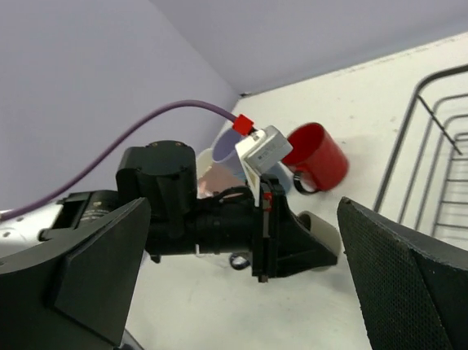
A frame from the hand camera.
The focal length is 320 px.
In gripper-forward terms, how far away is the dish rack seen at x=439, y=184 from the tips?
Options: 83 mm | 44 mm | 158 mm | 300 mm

158 mm

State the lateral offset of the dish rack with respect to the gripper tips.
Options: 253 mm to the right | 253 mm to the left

253 mm to the right

